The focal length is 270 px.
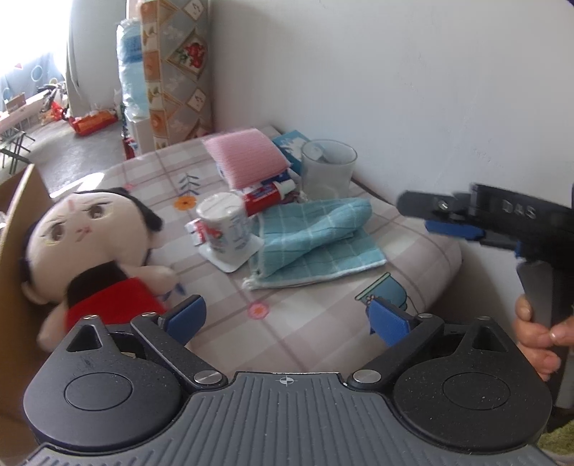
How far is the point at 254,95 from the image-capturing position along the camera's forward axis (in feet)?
1.91

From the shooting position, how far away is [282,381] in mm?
61

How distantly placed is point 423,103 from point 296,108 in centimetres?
26.9

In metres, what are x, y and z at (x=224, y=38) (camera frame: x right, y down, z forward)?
(-0.182, -0.555, 0.584)

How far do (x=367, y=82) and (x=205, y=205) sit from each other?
0.29 m

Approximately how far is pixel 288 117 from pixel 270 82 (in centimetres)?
9.5

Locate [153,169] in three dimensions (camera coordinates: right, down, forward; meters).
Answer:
(-0.241, -0.120, 0.421)

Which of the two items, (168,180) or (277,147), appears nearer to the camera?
(277,147)

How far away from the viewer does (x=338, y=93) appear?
0.39 m

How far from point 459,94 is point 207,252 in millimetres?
357

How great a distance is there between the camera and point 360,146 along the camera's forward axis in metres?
0.41

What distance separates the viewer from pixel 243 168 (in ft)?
1.06

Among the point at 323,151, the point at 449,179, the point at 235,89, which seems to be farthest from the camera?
the point at 235,89

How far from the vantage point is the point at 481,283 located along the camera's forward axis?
0.30 metres

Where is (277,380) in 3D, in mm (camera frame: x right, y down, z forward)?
(-3, 36, 61)

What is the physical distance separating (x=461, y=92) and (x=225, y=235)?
1.048ft

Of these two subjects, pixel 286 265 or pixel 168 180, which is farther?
pixel 168 180

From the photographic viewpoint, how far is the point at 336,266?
10.88 inches

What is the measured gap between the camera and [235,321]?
0.24 meters

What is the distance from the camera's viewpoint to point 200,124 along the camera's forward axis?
29.28 inches

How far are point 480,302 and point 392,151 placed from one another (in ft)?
0.85

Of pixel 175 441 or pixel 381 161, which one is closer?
pixel 175 441

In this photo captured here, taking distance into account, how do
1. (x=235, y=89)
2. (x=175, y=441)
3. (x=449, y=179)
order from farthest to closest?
(x=235, y=89), (x=449, y=179), (x=175, y=441)
